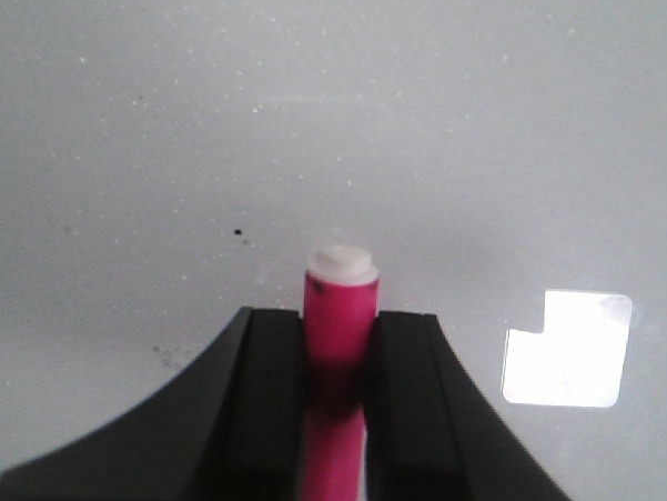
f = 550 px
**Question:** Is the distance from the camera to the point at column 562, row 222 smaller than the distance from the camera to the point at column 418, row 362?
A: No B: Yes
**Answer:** A: No

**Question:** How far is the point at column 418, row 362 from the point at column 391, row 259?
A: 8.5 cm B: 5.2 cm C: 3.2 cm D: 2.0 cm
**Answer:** C: 3.2 cm

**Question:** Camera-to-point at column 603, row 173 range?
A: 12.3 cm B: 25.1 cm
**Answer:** A: 12.3 cm

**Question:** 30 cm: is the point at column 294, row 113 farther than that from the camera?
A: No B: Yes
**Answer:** A: No

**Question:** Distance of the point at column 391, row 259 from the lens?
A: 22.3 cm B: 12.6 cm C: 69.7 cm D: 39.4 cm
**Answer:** B: 12.6 cm

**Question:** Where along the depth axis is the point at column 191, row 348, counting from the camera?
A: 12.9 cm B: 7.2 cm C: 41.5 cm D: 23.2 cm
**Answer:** A: 12.9 cm

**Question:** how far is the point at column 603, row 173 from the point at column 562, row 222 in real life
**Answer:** 1.4 cm

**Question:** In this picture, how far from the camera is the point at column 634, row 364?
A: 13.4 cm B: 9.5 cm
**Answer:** A: 13.4 cm

